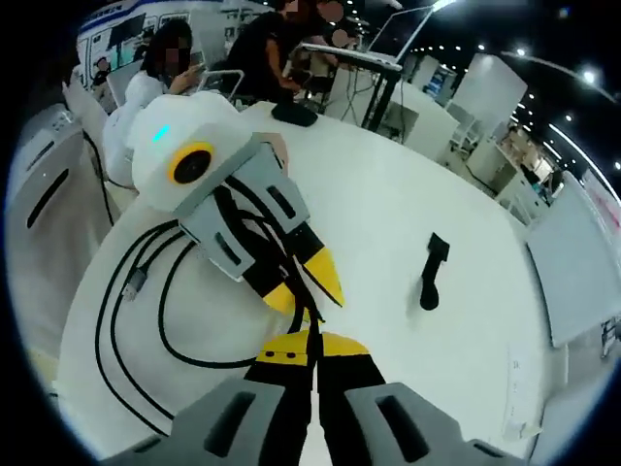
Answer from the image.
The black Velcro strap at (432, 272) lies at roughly 22.6 centimetres from the camera.
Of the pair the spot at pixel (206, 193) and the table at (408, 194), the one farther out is the table at (408, 194).
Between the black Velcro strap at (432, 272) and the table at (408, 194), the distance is 14.7 centimetres.
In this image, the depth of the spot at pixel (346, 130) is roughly 41.7 centimetres.
